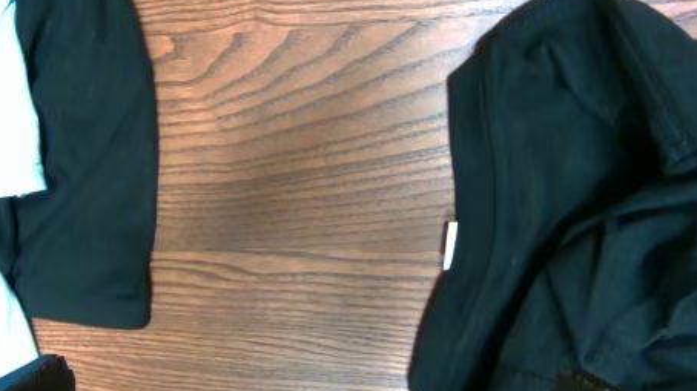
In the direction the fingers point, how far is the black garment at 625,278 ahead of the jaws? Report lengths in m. 0.122 metres ahead.
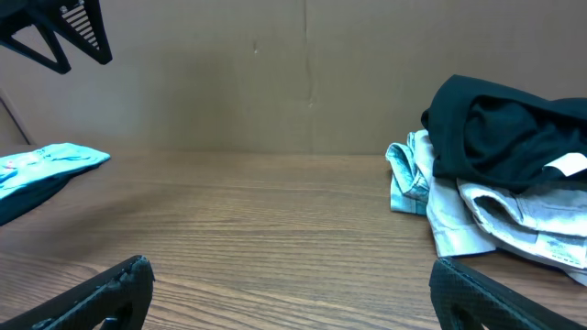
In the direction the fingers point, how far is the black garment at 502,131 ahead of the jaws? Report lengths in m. 0.246 metres ahead.
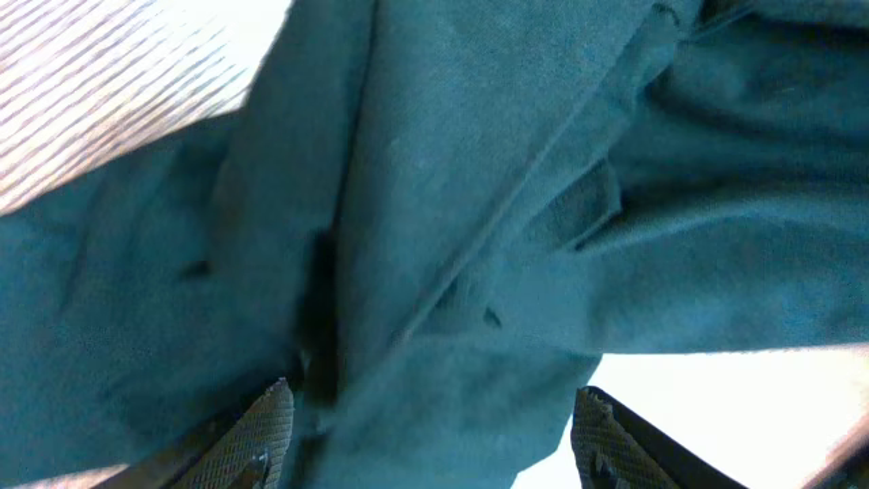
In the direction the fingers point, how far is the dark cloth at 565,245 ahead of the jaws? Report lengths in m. 0.079 metres ahead.
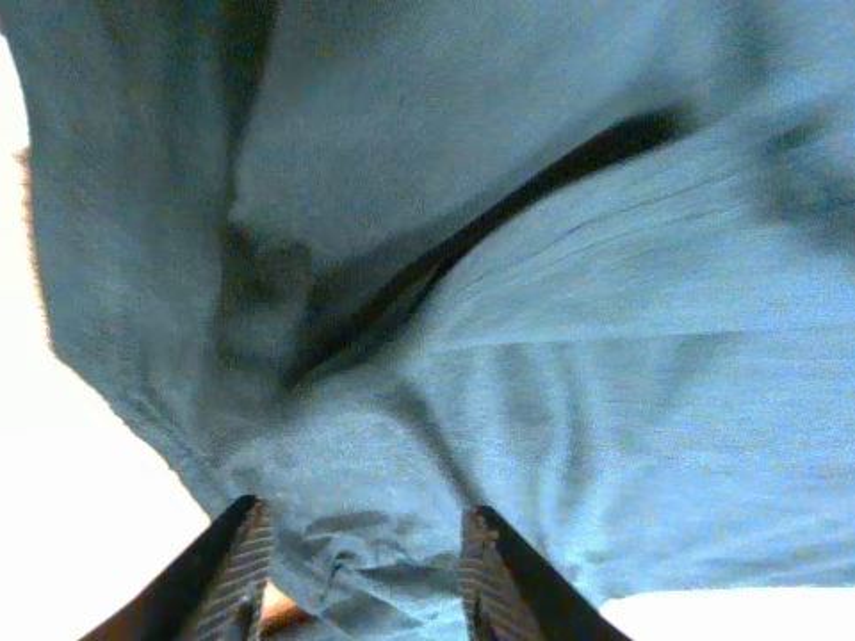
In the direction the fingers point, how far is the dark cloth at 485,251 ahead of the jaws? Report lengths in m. 0.090 metres ahead.
